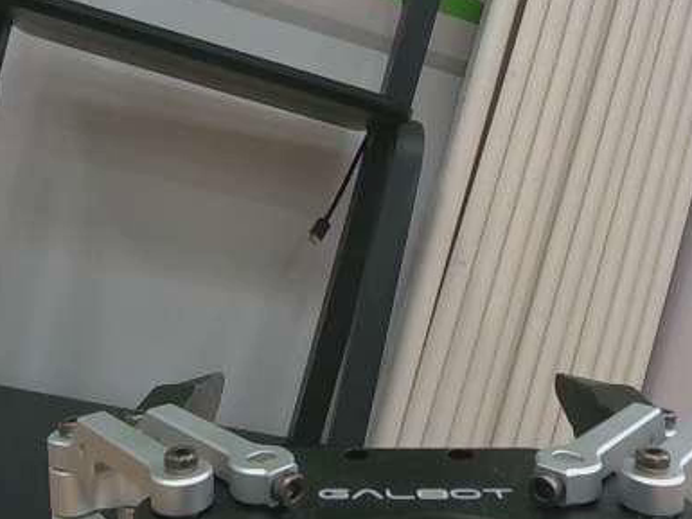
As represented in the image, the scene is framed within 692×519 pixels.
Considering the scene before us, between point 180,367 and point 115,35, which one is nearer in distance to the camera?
point 115,35

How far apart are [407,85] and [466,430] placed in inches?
19.56

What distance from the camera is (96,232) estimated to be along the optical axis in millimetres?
1031

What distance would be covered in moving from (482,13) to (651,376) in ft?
1.985

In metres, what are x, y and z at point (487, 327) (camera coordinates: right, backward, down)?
(0.203, -1.011, 0.097)

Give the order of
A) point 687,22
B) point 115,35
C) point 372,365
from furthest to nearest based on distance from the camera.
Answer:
1. point 687,22
2. point 372,365
3. point 115,35

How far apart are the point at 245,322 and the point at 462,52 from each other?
537 millimetres

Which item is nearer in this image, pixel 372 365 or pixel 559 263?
pixel 372 365

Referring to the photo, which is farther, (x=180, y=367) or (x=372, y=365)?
(x=180, y=367)

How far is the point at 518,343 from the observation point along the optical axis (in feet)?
3.384

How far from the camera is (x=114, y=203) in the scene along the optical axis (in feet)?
3.377

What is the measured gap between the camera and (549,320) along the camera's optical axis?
3.378ft

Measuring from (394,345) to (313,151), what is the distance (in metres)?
0.314

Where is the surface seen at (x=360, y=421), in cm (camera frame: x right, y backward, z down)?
(1.7, -82.9, 18.7)

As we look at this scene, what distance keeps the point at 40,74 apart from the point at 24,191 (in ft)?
0.548

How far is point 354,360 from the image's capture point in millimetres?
830

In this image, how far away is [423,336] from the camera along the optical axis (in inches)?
39.24

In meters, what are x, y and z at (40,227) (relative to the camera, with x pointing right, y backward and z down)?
(-0.438, -1.018, -0.047)

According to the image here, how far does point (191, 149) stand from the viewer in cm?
103.6

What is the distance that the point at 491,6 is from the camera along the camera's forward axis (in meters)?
0.977

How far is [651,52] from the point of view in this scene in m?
0.991

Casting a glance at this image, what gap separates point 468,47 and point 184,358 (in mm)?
649

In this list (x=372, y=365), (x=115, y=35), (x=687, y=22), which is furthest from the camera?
(x=687, y=22)
